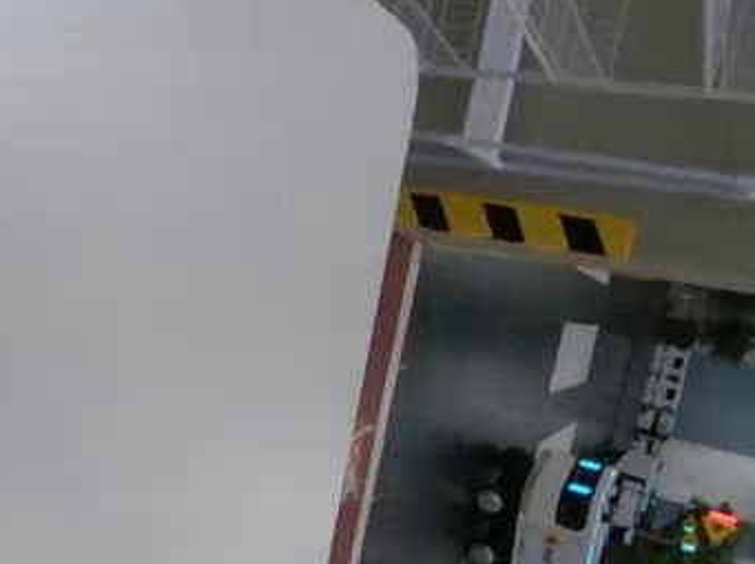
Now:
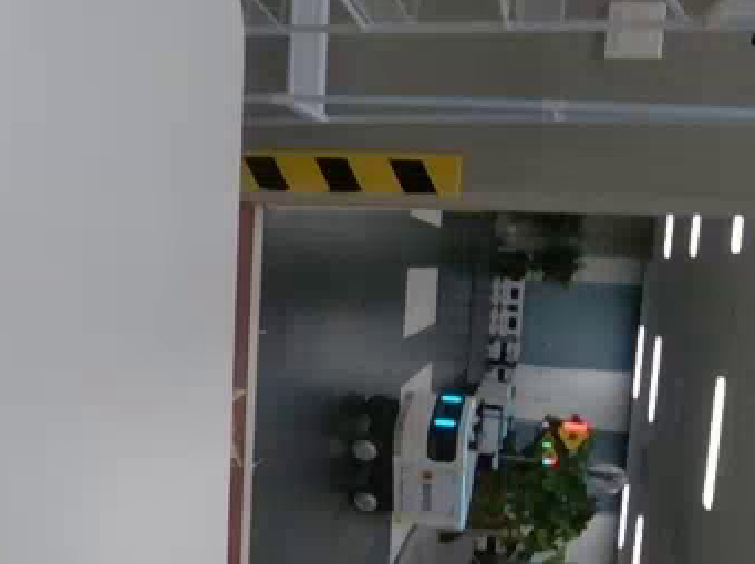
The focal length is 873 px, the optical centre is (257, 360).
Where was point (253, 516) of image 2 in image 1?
[363, 550]
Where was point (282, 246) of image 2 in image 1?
[436, 284]
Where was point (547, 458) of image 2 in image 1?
[687, 544]
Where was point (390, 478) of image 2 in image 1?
[512, 535]
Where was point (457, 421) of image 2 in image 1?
[592, 489]
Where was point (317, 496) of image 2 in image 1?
[433, 541]
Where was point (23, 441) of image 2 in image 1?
[121, 487]
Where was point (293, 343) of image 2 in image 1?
[431, 383]
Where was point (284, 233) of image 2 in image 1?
[441, 271]
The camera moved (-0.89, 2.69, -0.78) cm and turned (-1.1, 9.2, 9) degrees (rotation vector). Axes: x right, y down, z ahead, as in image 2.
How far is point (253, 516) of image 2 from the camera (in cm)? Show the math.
In image 1: (363, 550)
Lens distortion: small
Corrected for the turn = (363, 550) rotated by (1.1, -9.2, -9) degrees = (249, 523)
Shift in y = 523 - 516 = 7 px, too small to triangulate
Estimated depth ≈ 347.9 cm
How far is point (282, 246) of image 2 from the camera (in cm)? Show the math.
In image 1: (436, 284)
Lens distortion: small
Corrected for the turn = (436, 284) rotated by (1.1, -9.2, -9) degrees = (279, 253)
Shift in y = 253 - 246 = 7 px, too small to triangulate
Estimated depth ≈ 359.0 cm
